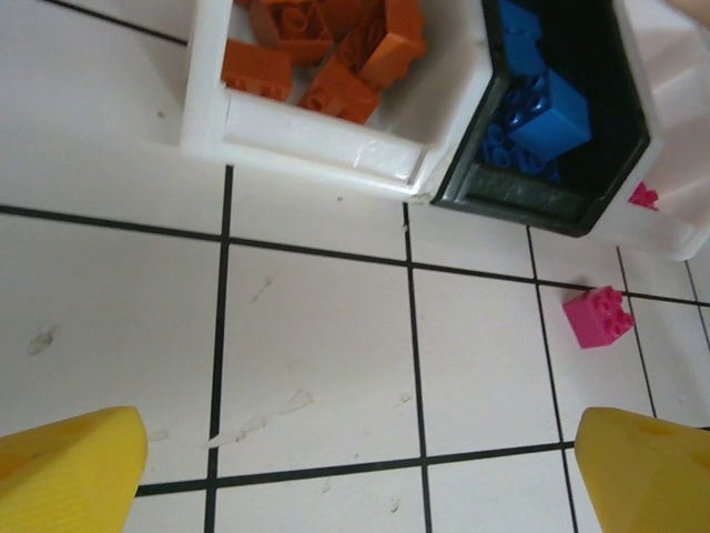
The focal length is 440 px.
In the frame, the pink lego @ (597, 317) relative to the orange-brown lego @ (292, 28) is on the right.
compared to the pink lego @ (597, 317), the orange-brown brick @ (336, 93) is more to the left in this shot.
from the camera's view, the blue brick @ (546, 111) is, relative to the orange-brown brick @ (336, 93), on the right.
